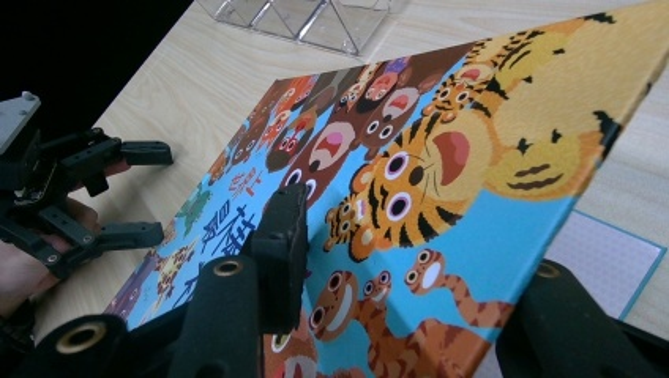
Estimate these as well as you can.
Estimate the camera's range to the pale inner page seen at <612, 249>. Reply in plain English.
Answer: I'd say 5.8in.
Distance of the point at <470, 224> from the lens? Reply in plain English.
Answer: Somewhere near 2.6in.
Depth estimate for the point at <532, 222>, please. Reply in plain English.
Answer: 2.2in.
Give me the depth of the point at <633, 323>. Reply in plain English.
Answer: It's 5.4in away.
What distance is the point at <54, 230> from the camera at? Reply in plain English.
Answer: The point at <54, 230> sits about 9.8in away.
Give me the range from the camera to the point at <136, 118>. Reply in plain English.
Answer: It's 15.5in away.
